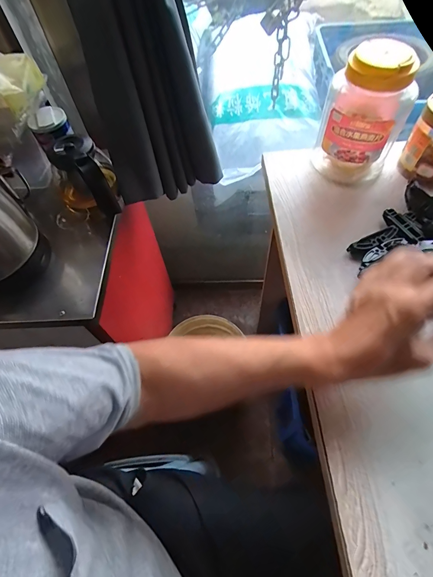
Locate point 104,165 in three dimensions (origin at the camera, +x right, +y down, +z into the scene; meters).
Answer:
(-0.209, -0.229, 0.574)

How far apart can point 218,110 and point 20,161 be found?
660mm

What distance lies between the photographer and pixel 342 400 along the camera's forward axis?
0.335 metres

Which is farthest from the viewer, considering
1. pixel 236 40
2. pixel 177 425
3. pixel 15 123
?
pixel 236 40

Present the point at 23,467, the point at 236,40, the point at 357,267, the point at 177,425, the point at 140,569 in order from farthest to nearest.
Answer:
the point at 236,40 → the point at 177,425 → the point at 357,267 → the point at 140,569 → the point at 23,467

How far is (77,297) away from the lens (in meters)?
0.494

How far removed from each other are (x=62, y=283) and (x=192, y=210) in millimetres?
618

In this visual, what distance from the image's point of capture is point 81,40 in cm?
44.5

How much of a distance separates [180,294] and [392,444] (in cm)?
101.7

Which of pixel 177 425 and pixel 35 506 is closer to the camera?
pixel 35 506

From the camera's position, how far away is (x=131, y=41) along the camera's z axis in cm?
45.7

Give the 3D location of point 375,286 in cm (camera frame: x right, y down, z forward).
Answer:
(16.4, -0.2, 31.9)

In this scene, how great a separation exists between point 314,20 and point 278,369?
1.521 metres

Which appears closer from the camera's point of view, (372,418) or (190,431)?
(372,418)

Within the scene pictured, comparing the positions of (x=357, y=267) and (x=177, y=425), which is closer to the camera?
(x=357, y=267)

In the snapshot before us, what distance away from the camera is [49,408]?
23.5 cm

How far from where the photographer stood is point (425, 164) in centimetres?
48.0

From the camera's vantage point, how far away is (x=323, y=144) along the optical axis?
0.490 meters

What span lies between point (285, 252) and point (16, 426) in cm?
35.8

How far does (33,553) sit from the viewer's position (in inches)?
8.54

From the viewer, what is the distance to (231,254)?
47.36 inches

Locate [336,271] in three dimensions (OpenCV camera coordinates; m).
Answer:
(0.167, -0.023, 0.430)

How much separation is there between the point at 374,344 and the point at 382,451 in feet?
0.398
